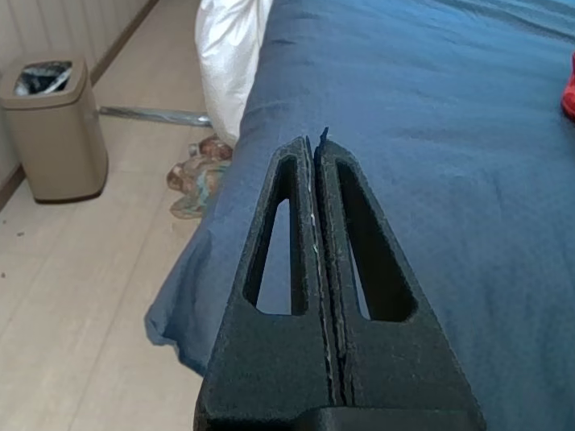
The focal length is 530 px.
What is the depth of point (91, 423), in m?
0.808
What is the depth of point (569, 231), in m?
0.397
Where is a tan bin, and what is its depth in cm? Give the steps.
Pixel: (51, 119)
Edges: (37, 55), (70, 201)
Size in pixels = sqrt((70 - 37)^2 + (201 - 55)^2) = 150 px
Actual size ≈ 33.0 cm
Distance from the camera = focal length * actual size / size in pixels = 530 * 33.0 / 150 = 116.6 cm
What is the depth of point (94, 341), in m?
0.916
